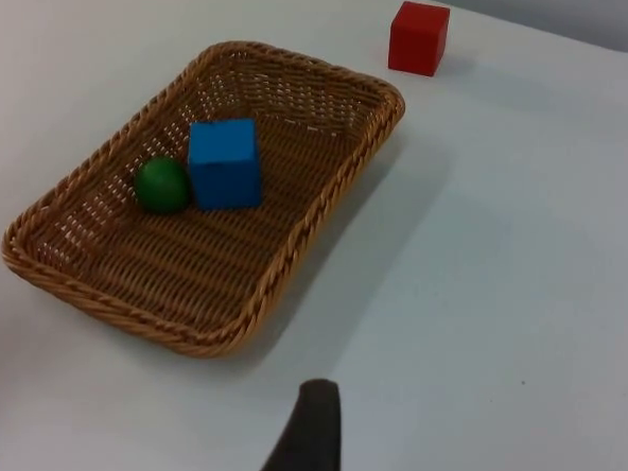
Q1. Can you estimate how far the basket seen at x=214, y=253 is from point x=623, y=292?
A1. 30.4 centimetres

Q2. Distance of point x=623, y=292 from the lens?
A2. 48.0 centimetres

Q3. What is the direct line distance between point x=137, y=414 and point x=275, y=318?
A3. 11.4 centimetres

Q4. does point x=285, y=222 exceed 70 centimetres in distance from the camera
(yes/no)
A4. no

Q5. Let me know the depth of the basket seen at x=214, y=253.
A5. 49.4 centimetres

